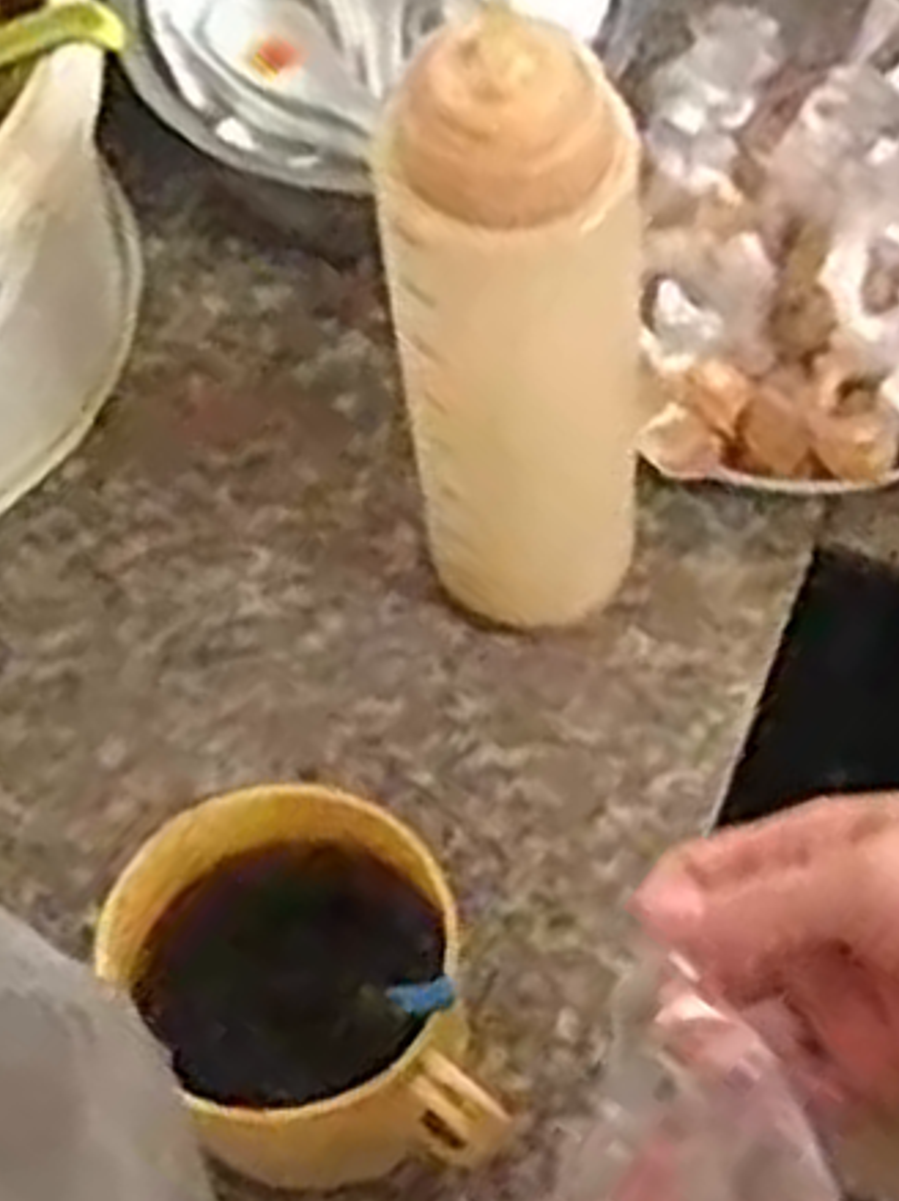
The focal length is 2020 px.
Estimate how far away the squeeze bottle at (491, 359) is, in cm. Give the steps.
Opposite edges: (502, 9), (513, 633)
Real span ≈ 18.9 cm
Span in pixels = √((513 − 502)² + (633 − 9)²) = 624 px
Distance = focal length × real span / span in pixels = 2020 × 18.9 / 624 = 61.2 cm
